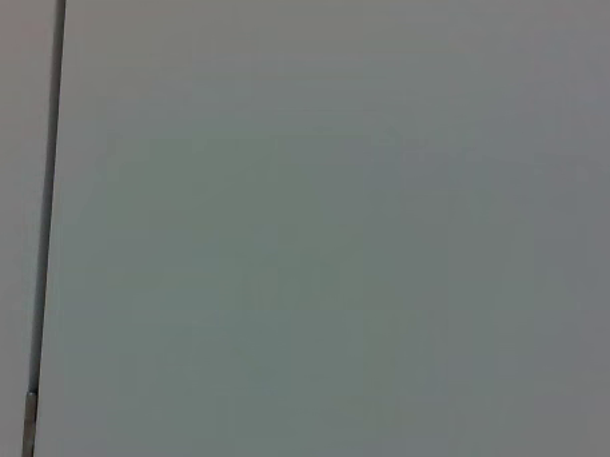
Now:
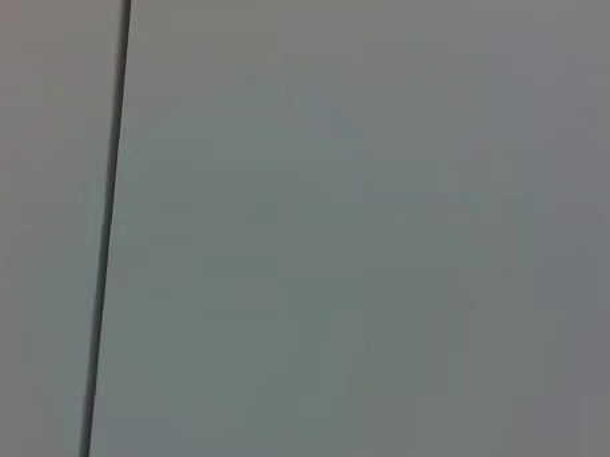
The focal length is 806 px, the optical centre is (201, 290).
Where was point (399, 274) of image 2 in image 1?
[354, 184]
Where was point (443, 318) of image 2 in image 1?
[398, 228]
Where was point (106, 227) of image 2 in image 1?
[53, 139]
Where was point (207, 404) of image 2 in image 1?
[160, 320]
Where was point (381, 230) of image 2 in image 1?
[336, 138]
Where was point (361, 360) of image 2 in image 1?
[315, 272]
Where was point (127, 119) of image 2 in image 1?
[73, 23]
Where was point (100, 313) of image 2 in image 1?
[49, 229]
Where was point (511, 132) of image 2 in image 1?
[469, 33]
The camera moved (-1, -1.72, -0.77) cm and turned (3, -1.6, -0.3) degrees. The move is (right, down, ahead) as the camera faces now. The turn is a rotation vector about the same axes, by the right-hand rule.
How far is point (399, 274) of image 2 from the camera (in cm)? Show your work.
Match in image 1: (354, 184)
Lens distortion: small
Corrected for the turn = (354, 184) rotated by (-3, 1.6, 0.3) degrees = (377, 227)
Shift in y = 227 - 274 = -47 px
Pixels from centre = 227 - 290 = -63 px
Depth = (focal length * move down - pixels from centre * move ahead) / shift = (806 * (-1.72) - (-63) * (-0.77)) / (-47) = (-1386.32 - 48.51) / (-47) = -1434.83 / (-47) = 30.5 cm
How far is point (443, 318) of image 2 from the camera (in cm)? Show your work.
Match in image 1: (398, 228)
Lens distortion: small
Corrected for the turn = (398, 228) rotated by (-3, 1.6, 0.3) degrees = (422, 271)
Shift in y = 271 - 318 = -47 px
Pixels from centre = 271 - 290 = -19 px
Depth = (focal length * move down - pixels from centre * move ahead) / shift = (806 * (-1.72) - (-19) * (-0.77)) / (-47) = (-1386.32 - 14.63) / (-47) = -1400.95 / (-47) = 29.8 cm
